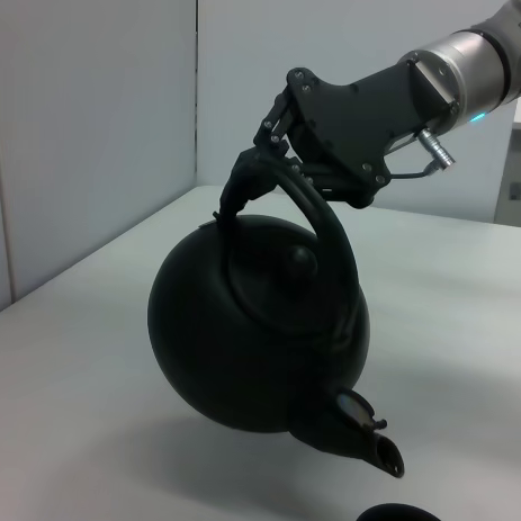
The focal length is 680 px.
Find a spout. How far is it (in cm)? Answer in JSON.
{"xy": [337, 423], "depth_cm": 34.4}
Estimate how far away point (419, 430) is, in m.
0.470
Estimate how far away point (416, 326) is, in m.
0.603
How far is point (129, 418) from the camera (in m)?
0.475
